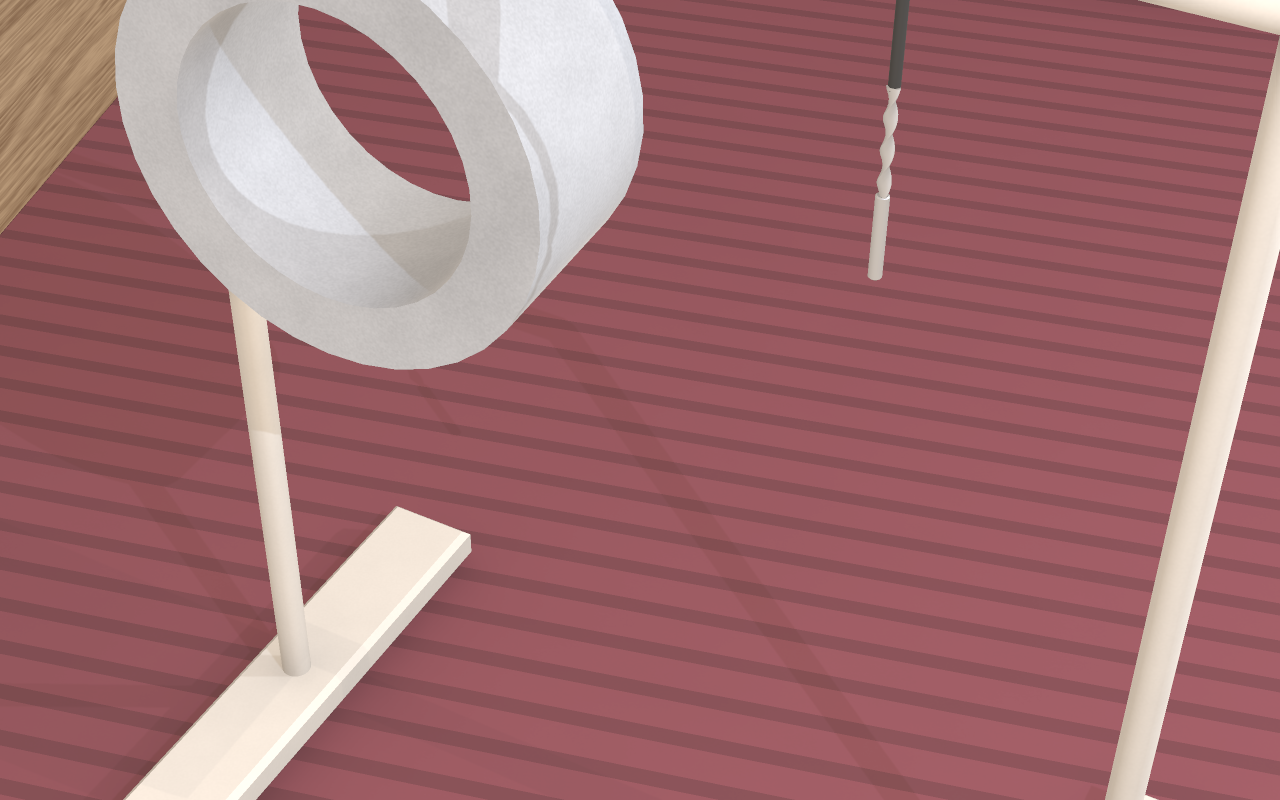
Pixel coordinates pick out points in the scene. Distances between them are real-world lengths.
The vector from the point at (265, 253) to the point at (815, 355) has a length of thirty-six centimetres.
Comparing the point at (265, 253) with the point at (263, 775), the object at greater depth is the point at (263, 775).
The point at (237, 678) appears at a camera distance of sixty-seven centimetres.
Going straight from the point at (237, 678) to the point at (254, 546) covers eight centimetres.
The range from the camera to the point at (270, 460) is sixty-one centimetres.
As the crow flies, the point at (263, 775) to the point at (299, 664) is four centimetres.
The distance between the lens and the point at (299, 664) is sixty-six centimetres.
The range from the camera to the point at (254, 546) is seventy-three centimetres.
